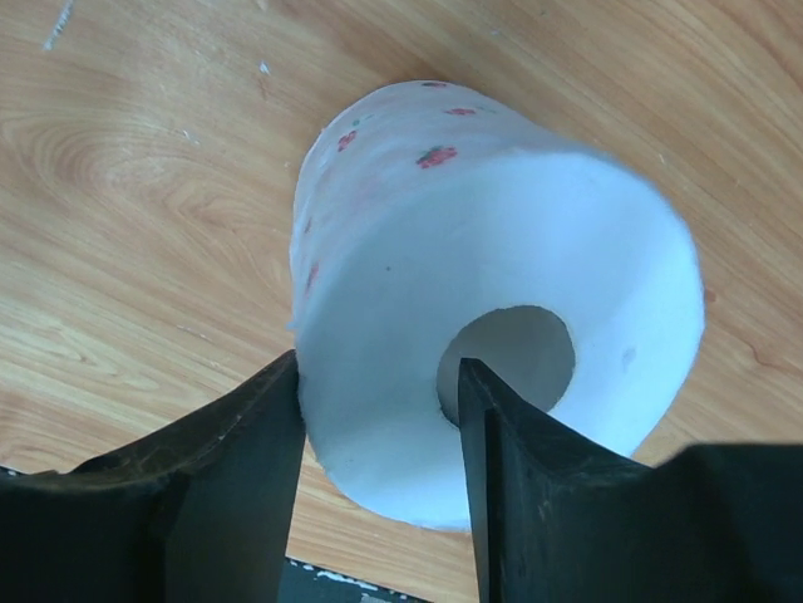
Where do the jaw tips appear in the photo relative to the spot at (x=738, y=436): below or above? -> above
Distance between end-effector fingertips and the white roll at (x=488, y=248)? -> 4.9 cm
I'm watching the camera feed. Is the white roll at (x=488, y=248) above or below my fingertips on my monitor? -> above
